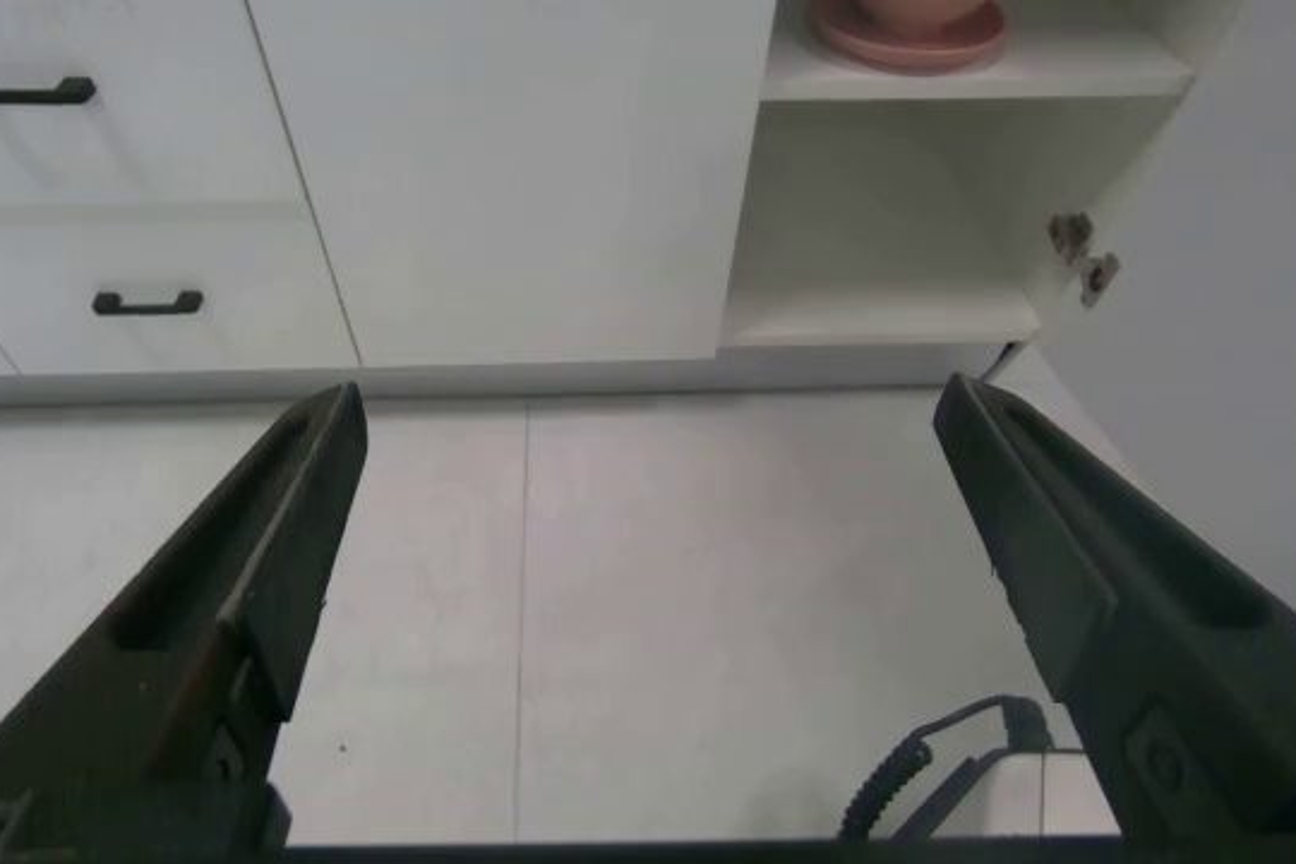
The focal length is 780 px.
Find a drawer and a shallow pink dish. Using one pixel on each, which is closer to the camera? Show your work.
Drawer: pixel (42, 265), depth ≈ 73.1 cm
Shallow pink dish: pixel (858, 37), depth ≈ 66.3 cm
Compare the depths: 66.3 < 73.1
Closer: shallow pink dish
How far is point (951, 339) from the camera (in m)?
0.879
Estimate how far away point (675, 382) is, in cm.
97.5
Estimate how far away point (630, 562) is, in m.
0.835
